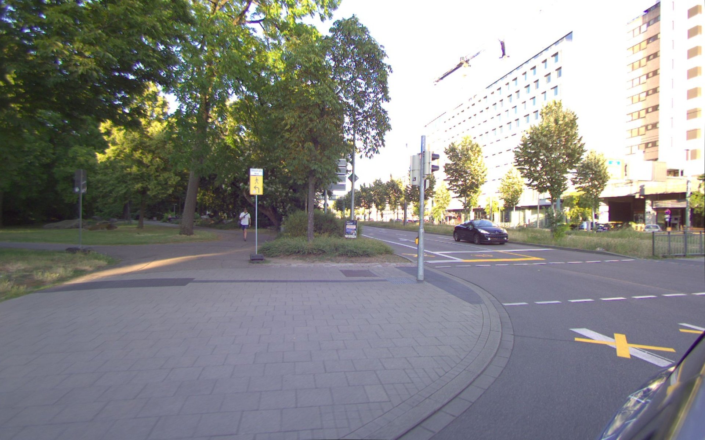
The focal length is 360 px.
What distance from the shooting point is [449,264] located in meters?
11.8

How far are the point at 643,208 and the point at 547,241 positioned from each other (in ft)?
159

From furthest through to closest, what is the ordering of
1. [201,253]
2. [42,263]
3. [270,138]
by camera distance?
[270,138]
[201,253]
[42,263]

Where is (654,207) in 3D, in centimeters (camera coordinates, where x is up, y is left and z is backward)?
(106, -3944, -4684)

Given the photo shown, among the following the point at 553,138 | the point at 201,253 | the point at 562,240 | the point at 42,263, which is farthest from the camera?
the point at 562,240

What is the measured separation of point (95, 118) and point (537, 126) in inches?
765

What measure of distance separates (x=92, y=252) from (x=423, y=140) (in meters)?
12.3

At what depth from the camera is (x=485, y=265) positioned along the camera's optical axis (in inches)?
449

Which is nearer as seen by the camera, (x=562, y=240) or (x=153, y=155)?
(x=562, y=240)

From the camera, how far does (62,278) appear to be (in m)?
8.64

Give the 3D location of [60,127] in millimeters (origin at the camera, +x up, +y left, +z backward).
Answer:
(8809, 29578, -37487)

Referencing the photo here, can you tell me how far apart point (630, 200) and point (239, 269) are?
7348cm

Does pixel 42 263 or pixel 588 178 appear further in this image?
pixel 588 178

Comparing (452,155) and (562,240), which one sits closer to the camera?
(562,240)

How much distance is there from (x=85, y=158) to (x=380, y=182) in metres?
38.8

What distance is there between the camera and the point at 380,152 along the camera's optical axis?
1478cm

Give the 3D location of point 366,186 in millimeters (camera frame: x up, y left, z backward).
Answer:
(5438, -3534, -68802)

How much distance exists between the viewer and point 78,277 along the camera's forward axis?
8538 mm

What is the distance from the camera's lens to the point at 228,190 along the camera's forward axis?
1250 inches

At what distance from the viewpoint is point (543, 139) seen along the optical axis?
18626 millimetres

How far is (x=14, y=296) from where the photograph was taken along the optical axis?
22.2ft

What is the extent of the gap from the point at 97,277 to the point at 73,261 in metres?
3.60

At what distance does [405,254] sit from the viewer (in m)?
14.7
